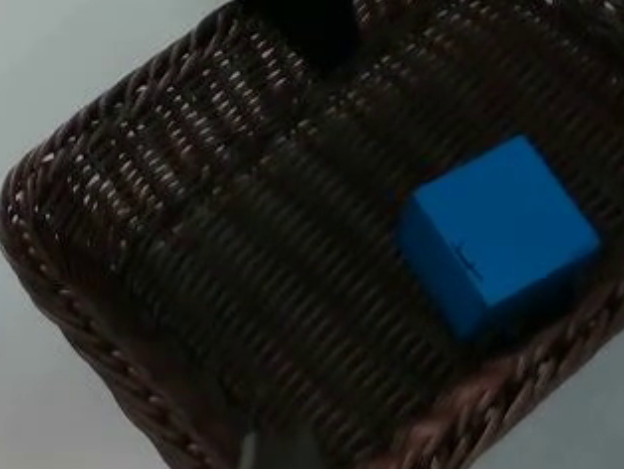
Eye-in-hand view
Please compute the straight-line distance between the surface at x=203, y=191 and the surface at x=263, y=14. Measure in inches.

Approx. 3.6 inches

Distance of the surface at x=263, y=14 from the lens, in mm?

Approx. 485 millimeters

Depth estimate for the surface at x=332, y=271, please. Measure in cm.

Approx. 51.9 centimeters

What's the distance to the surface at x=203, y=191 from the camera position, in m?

Approx. 0.537 meters

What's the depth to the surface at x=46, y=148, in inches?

Approx. 19.0 inches

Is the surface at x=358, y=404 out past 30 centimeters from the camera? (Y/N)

Y

